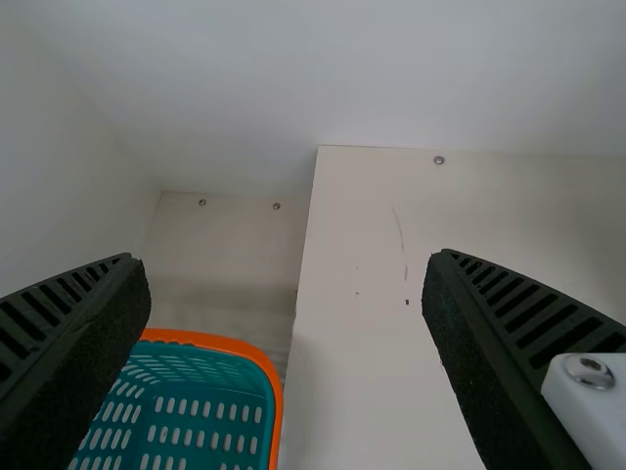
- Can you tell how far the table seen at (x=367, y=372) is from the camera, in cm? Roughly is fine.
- It's 42 cm away.
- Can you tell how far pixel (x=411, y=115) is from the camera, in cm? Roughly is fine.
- It's 49 cm away.
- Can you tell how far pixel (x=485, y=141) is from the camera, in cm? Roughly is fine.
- It's 51 cm away.
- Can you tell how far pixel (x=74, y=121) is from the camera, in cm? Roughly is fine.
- It's 53 cm away.
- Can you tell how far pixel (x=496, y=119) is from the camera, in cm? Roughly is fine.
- It's 48 cm away.
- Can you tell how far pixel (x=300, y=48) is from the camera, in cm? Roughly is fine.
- It's 42 cm away.
